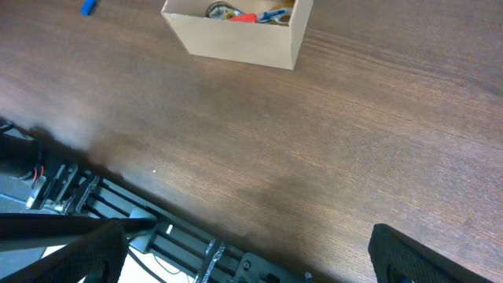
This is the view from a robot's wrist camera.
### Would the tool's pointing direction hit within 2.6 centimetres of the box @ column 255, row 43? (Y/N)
N.

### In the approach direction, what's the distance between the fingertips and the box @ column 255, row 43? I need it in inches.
~12.4 inches.

